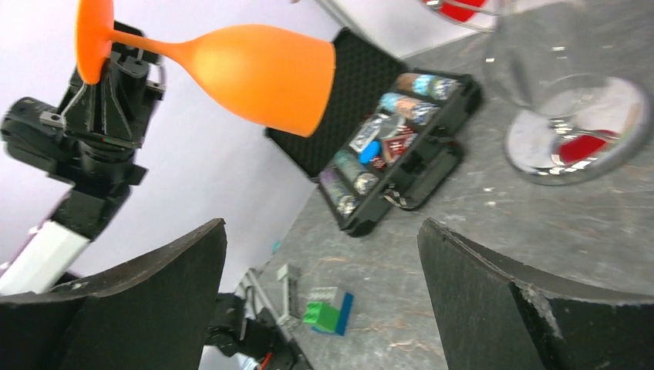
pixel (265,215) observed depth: 92 cm
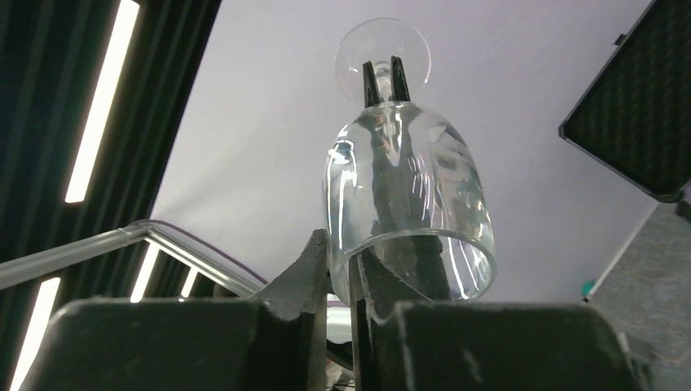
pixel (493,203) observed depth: 72 cm
